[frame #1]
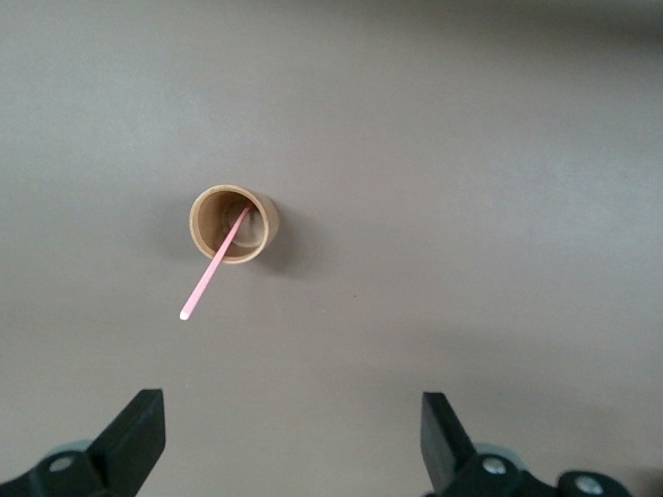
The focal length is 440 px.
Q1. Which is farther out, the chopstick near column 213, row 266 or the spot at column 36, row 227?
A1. spot at column 36, row 227

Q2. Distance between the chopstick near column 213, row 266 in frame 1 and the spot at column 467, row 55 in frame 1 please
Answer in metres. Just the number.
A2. 0.41

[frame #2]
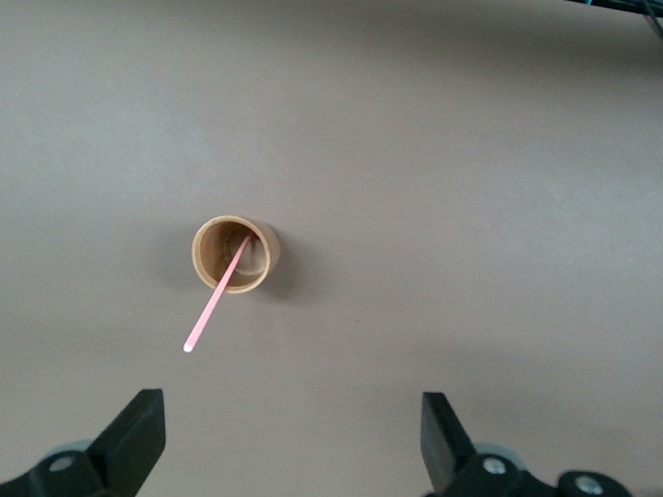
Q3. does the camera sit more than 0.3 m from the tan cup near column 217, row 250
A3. yes

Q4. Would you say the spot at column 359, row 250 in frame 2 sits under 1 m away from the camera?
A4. yes

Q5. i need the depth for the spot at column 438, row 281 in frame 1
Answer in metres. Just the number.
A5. 0.58

